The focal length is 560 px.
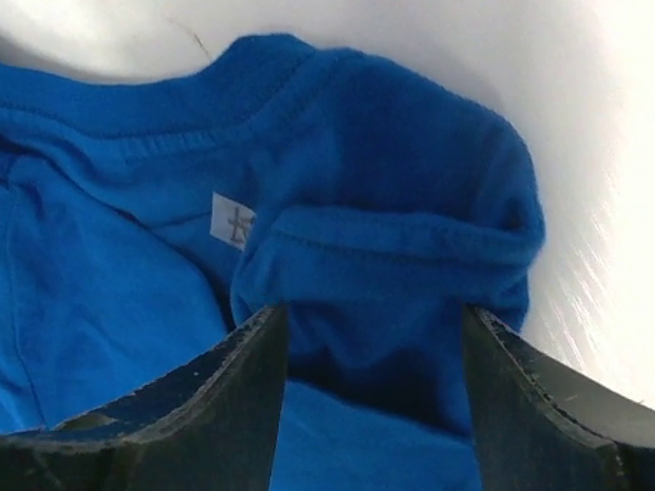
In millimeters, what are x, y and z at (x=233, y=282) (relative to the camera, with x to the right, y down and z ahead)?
(-27, 11, 167)

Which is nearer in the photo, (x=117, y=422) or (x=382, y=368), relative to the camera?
(x=117, y=422)

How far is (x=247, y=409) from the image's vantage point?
0.338 feet

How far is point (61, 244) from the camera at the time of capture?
0.19 metres

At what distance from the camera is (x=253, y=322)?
130mm

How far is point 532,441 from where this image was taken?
77mm

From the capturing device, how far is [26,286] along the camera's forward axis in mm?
199

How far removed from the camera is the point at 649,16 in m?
0.12

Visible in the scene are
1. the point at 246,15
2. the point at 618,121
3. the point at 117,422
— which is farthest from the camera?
the point at 246,15

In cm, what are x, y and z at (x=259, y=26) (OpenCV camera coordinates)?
(-1.9, -6.1, 16.0)

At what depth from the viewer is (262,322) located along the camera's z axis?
0.13 m

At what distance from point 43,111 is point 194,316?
0.08 meters

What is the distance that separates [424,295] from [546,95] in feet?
0.20

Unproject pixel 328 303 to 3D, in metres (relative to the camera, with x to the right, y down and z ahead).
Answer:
(0.000, 0.016, 0.152)

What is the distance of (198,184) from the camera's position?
0.556 ft

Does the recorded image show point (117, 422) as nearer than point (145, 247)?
Yes

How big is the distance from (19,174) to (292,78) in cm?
10.2

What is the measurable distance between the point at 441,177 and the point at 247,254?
6.0 cm

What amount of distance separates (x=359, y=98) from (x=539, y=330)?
81 millimetres

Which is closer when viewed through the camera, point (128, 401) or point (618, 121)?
point (128, 401)

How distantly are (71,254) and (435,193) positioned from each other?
124 mm

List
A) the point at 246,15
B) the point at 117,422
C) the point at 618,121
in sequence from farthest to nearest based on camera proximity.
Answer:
the point at 246,15 > the point at 618,121 > the point at 117,422

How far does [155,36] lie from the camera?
0.18m
